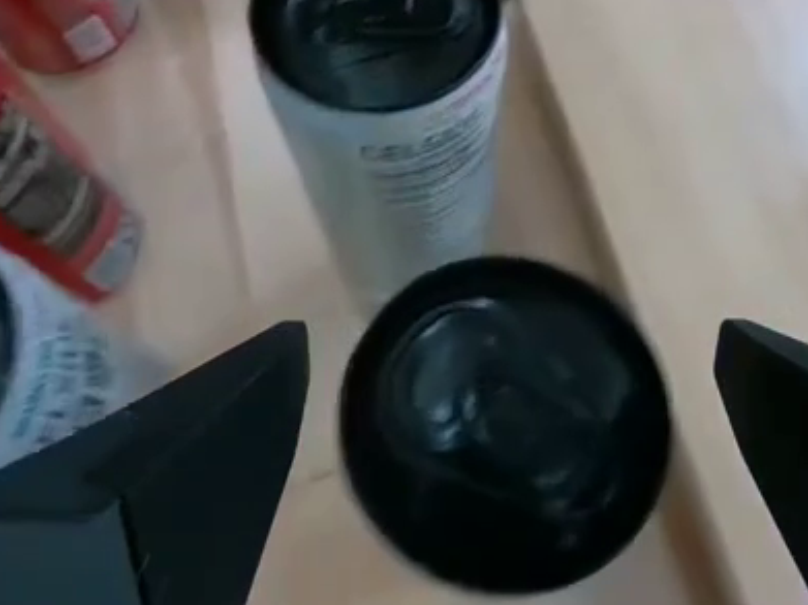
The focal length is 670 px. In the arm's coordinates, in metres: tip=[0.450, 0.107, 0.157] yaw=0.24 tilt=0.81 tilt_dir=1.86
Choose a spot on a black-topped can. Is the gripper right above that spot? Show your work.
Black-topped can: pixel (507, 416)
Where the gripper would land: (529, 359)
Gap right in the image ≈ -0.003 m
Gap up in the image ≈ -0.009 m
Image right, in the arm's axes = (cos(yaw), sin(yaw)) = (cos(0.24), sin(0.24)) = (0.971, 0.238)
Image up, in the arm's axes = (-sin(yaw), cos(yaw)) = (-0.238, 0.971)
Move = gap right × image right + gap up × image up = -0.003 × (0.971, 0.238) + (-0.009) × (-0.238, 0.971) = (-0.001, -0.009) m
Goal = tip + move = (0.450, 0.107) + (-0.001, -0.009) = (0.449, 0.098) m
Distance to move = √((-0.001)² + (-0.009)²) = 0.009 m
Lined up (within 0.02 m)? 0.009 < 0.02, so yes
